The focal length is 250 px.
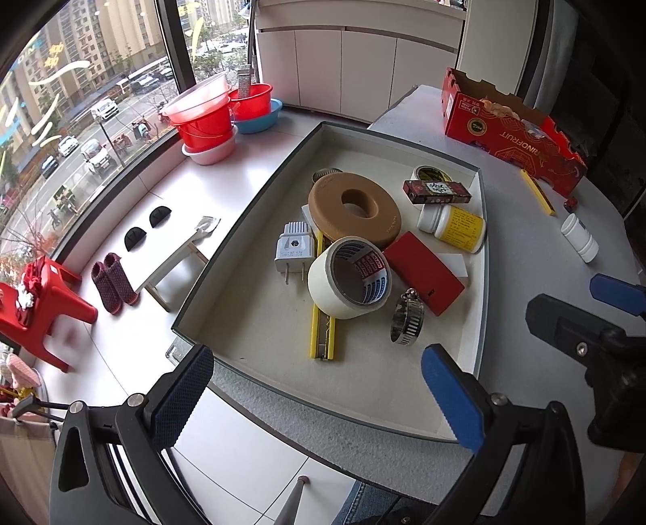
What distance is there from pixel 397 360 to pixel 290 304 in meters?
0.091

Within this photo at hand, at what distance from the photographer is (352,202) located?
218mm

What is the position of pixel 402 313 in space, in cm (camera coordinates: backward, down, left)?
(-15.5, 2.5, -5.6)

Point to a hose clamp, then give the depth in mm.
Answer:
[407,319], 147 mm

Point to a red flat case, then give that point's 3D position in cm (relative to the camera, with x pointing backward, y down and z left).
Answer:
(424,273), at (-17.7, -0.2, -8.2)

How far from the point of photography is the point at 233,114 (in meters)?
1.144

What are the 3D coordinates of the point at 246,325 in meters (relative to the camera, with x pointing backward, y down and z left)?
(-0.181, 0.038, 0.054)

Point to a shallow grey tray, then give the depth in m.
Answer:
(479, 259), 0.185 m

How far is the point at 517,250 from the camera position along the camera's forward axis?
0.707 ft

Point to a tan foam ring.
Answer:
(353, 210)

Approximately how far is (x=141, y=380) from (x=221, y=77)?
1308mm

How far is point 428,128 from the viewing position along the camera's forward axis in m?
0.334

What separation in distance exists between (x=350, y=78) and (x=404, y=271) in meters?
1.312

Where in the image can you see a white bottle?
(579,238)

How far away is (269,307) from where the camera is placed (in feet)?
0.615

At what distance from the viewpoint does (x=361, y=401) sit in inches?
6.09

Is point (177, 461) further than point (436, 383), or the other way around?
point (177, 461)

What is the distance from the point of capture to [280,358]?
170mm

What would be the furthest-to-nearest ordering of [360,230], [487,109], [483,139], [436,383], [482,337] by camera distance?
[483,139] → [487,109] → [360,230] → [482,337] → [436,383]

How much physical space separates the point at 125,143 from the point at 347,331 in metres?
1.457

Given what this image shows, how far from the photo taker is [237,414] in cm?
62.5

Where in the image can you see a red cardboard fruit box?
(513,133)

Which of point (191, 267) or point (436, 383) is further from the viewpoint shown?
point (191, 267)
